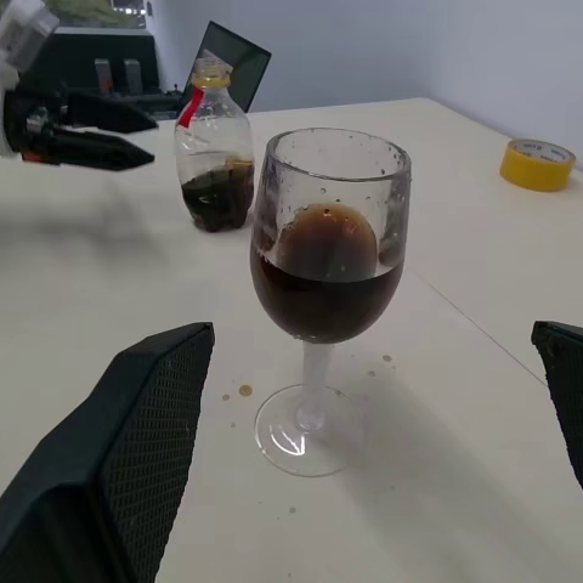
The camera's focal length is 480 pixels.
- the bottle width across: 0.066 meters
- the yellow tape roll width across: 0.084 meters
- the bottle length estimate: 0.145 meters
